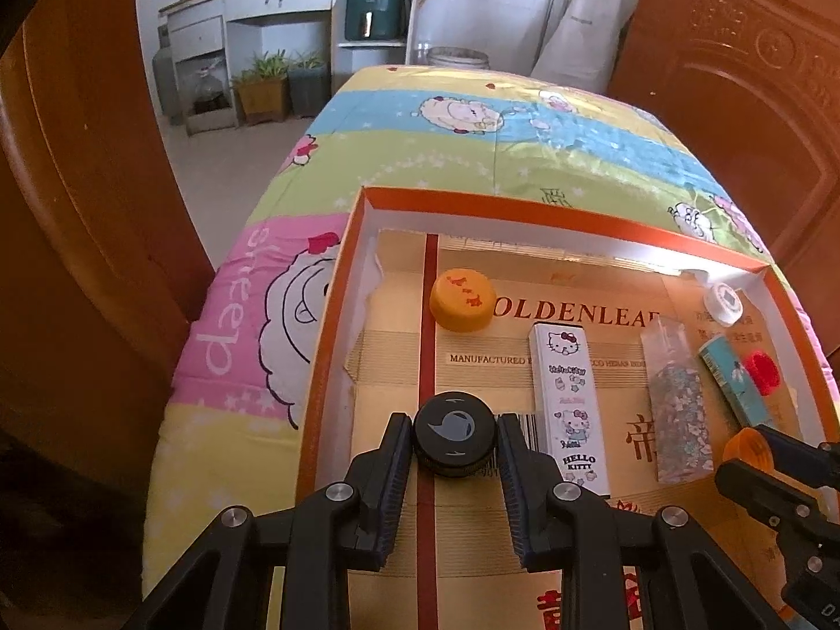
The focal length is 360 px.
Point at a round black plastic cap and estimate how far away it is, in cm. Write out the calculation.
Pixel: (455, 440)
Edge pixels: (454, 391), (454, 476)
Size in the image = 476 - 391 = 85 px
Physical size ~ 3.0 cm
Distance from the camera = focal length * physical size / size in the image = 360 * 3.0 / 85 = 12.7 cm
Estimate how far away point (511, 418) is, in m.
0.118
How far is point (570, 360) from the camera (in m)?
0.146
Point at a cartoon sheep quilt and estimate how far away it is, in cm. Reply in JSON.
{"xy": [463, 132], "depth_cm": 28.7}
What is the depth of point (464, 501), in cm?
11.9
